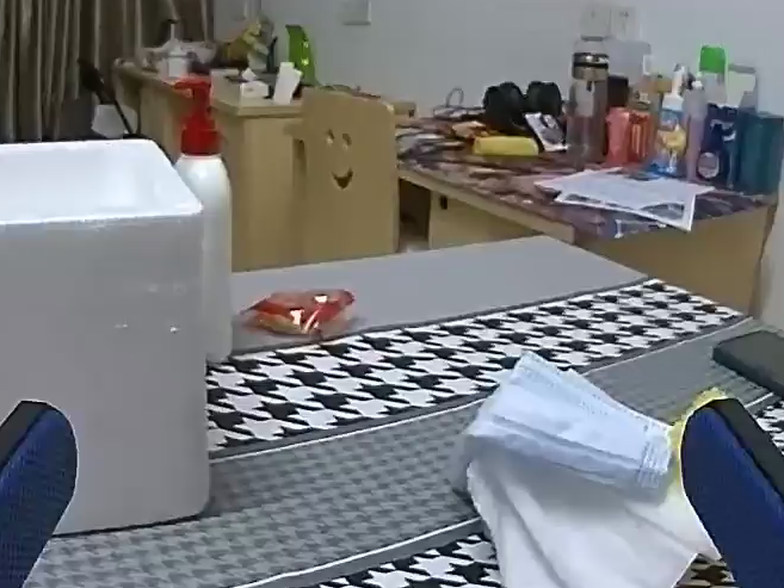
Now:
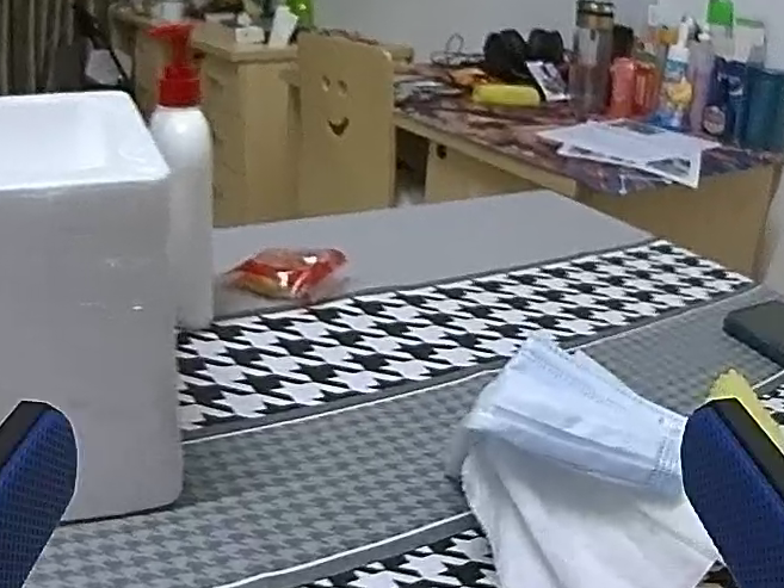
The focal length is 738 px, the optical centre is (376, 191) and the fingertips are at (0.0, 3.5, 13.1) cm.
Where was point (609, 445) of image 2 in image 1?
[598, 449]
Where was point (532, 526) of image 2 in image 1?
[531, 528]
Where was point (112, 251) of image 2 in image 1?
[151, 277]
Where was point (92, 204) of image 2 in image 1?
[131, 235]
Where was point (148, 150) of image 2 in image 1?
[180, 189]
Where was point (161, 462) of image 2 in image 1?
[190, 477]
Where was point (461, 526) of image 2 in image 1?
[466, 532]
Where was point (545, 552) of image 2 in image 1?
[544, 551]
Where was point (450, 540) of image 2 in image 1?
[456, 544]
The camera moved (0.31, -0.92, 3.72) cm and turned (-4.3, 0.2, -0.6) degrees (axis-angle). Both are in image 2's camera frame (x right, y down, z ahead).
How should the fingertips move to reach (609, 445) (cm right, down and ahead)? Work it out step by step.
In image 1: (598, 449)
Lens distortion: noticeable, but triangulation still works here
With the camera's turn undone = (598, 449) rotated by (4.3, -0.2, 0.6) degrees = (588, 390)
Shift in y = 390 - 445 = -55 px
Pixels from centre = 390 - 191 = 199 px
Depth = (focal length * move down - pixels from centre * move ahead) / shift = (738 * (-0.92) - 199 * 3.72) / (-55) = (-678.96 - 740.28) / (-55) = -1419.24 / (-55) = 25.8 cm
Right of the camera ≈ 8.8 cm
Down from the camera ≈ 9.6 cm
Offset = (right, down, depth) - fingertips = (8.8, 9.6, 25.8) - (0.0, 3.5, 13.1) = (8.8, 6.1, 12.7) cm
Would the fingertips close on that exact spot? no
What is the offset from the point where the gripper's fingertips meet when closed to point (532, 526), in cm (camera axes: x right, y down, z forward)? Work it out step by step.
In image 1: (531, 528)
Lens distortion: noticeable, but triangulation still works here
With the camera's turn undone = (531, 528) rotated by (4.3, -0.2, 0.6) degrees = (520, 464)
Shift in y = 464 - 526 = -62 px
Pixels from centre = 464 - 191 = 273 px
Depth = (focal length * move down - pixels from centre * move ahead) / shift = (738 * (-0.92) - 273 * 3.72) / (-62) = (-678.96 - 1015.56) / (-62) = -1694.52 / (-62) = 27.3 cm
Right of the camera ≈ 6.4 cm
Down from the camera ≈ 13.7 cm
Offset = (right, down, depth) - fingertips = (6.4, 13.7, 27.3) - (0.0, 3.5, 13.1) = (6.4, 10.2, 14.2) cm
Would the fingertips close on that exact spot? no
